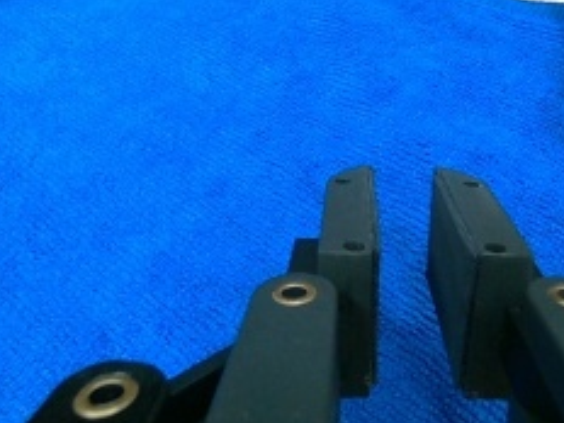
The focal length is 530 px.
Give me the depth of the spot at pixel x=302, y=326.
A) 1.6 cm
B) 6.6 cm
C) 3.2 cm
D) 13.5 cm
B
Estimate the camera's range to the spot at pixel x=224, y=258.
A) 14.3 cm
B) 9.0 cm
A
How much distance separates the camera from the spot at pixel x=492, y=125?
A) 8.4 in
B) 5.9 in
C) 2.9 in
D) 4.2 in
B
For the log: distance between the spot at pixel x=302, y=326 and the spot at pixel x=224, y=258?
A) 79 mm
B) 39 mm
A
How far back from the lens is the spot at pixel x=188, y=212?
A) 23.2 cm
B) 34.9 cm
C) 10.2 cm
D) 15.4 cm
D
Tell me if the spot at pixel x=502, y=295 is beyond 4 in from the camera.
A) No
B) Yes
A
